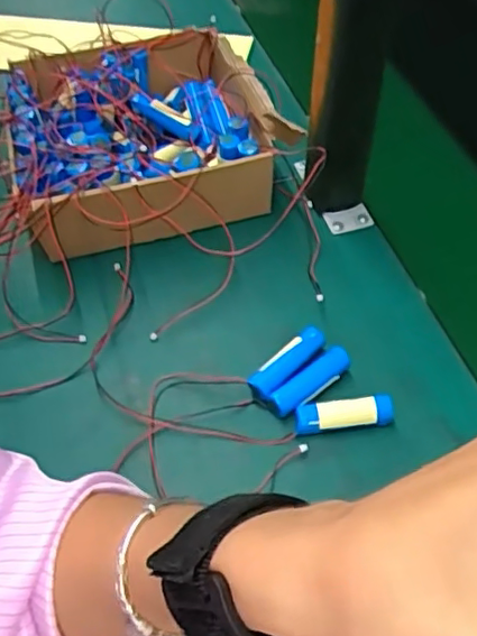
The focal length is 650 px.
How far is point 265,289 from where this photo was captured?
21.07 inches

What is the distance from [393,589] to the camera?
157 millimetres

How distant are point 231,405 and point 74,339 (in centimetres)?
13.2

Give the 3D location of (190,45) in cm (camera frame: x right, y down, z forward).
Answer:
(-4.7, -26.4, 62.0)

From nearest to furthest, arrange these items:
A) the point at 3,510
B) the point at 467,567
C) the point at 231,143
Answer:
1. the point at 467,567
2. the point at 3,510
3. the point at 231,143

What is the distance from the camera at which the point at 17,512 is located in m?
0.308

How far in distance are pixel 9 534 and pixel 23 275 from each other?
29.6 cm

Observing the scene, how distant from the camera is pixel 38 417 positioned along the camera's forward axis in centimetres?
47.4

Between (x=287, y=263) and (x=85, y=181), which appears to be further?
(x=287, y=263)

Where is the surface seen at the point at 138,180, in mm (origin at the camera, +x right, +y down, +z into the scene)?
(-77, -107, 502)

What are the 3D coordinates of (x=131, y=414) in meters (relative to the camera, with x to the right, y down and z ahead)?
(-0.075, 0.067, 0.464)

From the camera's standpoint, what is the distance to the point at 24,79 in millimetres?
577

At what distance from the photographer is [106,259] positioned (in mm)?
545

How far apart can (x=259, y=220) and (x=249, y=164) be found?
0.233 ft

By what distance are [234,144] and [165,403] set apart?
22.2 centimetres

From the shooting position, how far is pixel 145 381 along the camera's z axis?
48.3cm

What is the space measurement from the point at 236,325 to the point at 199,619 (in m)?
0.308

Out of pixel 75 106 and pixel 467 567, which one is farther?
pixel 75 106

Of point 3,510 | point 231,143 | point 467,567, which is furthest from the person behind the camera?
point 231,143

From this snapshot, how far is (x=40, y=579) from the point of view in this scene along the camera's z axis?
292mm

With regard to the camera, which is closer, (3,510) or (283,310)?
(3,510)

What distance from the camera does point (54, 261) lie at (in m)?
0.549

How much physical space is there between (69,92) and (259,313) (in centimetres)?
25.4
